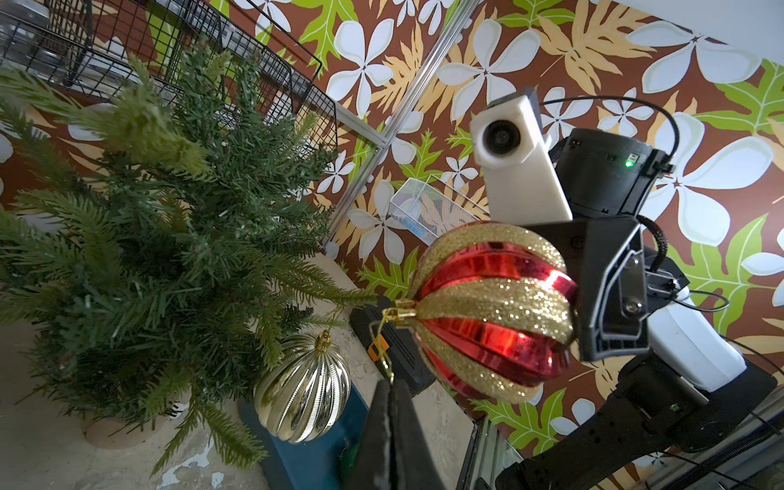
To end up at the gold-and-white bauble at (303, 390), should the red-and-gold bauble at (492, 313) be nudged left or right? left
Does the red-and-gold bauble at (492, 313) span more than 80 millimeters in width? no
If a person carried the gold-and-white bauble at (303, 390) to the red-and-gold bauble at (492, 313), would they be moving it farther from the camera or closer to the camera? closer
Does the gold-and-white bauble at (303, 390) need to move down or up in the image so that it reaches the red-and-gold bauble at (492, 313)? up
